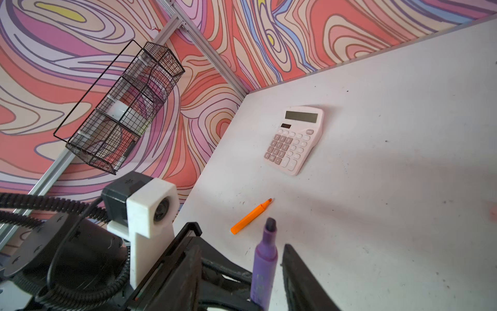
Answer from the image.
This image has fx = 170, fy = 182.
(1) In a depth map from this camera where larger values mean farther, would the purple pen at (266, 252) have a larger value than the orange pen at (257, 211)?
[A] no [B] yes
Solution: A
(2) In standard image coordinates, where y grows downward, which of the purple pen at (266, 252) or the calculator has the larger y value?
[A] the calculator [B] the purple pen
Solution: B
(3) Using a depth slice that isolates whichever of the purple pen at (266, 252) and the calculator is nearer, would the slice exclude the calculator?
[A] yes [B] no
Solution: A
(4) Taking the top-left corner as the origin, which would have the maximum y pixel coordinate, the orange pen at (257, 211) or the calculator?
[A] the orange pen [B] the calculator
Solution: A
